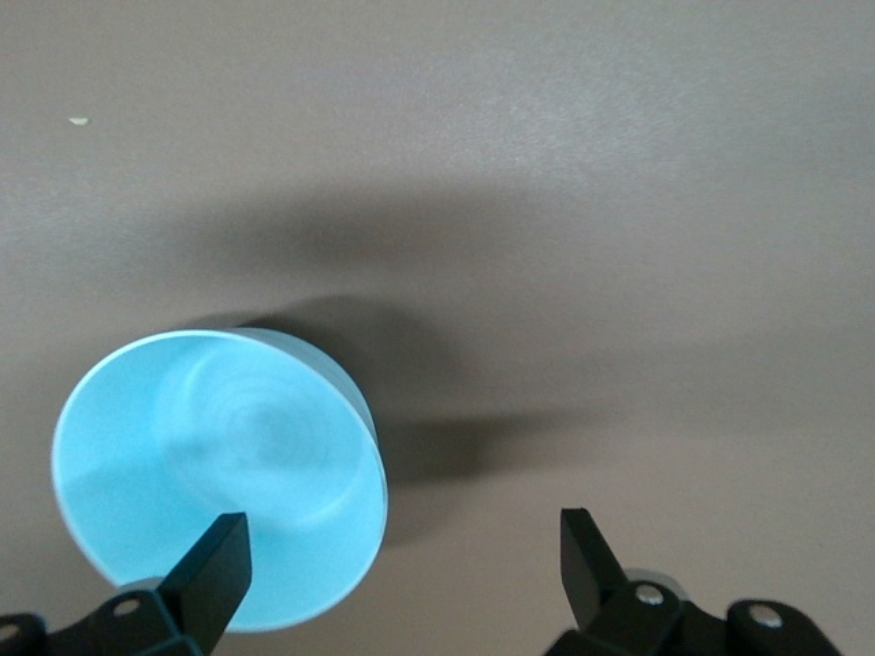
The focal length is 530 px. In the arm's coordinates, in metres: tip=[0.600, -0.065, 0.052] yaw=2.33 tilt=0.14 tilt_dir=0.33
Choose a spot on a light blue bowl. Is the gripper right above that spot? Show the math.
Light blue bowl: at (193, 424)
Where the gripper would land: (422, 437)
Offset right in the image ≈ -0.097 m
Offset up in the image ≈ 0.005 m
Image right, in the arm's axes = (cos(yaw), sin(yaw)) = (cos(2.33), sin(2.33)) = (-0.688, 0.725)
Image up, in the arm's axes = (-sin(yaw), cos(yaw)) = (-0.725, -0.688)
Move = offset right * image right + offset up * image up = -0.097 * (-0.688, 0.725) + 0.005 * (-0.725, -0.688) = (0.063, -0.074) m
New position = tip + move = (0.600, -0.065) + (0.063, -0.074) = (0.663, -0.139) m
Length of the move = sqrt(0.063^2 + (-0.074)^2) = 0.097 m
Lined up (within 0.02 m)? 0.097 >= 0.02, so no
